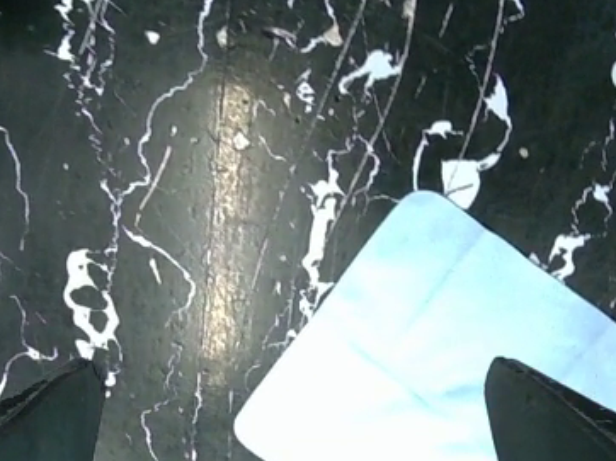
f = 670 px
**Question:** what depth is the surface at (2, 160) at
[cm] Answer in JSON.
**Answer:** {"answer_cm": 27.6}

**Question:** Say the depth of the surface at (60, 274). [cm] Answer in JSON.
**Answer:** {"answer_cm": 28.2}

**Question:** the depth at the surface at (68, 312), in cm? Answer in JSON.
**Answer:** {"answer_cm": 28.5}

